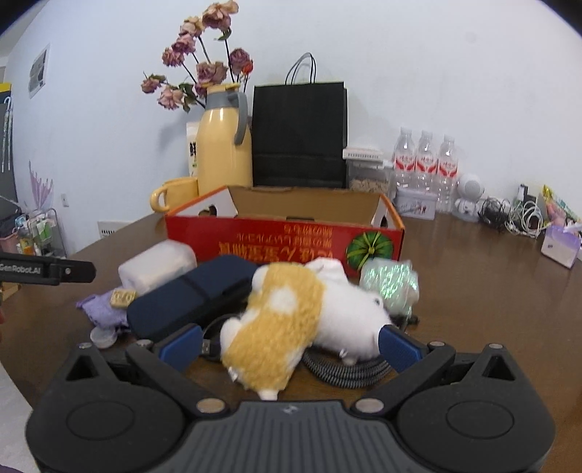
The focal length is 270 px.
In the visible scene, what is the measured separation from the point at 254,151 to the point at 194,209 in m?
0.35

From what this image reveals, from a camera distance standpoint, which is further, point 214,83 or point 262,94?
point 262,94

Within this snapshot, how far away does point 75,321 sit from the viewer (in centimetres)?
24.1

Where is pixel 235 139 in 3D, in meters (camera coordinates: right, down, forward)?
(-0.124, -0.275, 0.552)

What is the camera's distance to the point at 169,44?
0.69 m

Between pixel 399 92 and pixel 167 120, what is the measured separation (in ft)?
2.62

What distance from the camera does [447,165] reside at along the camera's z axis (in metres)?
0.61

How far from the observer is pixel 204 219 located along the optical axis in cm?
34.6

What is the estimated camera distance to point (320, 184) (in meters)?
0.68

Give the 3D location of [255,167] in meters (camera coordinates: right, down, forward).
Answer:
(-0.100, -0.263, 0.712)

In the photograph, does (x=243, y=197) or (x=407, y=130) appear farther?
(x=407, y=130)

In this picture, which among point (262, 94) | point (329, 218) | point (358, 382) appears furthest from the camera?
point (262, 94)

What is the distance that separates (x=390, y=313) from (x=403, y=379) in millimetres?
185

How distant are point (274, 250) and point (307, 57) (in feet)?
2.14

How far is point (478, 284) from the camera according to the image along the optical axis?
1.080ft

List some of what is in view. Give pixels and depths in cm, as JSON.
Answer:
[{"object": "plush toy", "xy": [287, 317], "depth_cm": 18.3}]

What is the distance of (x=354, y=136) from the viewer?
0.70 m

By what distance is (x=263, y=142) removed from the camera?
0.68 meters
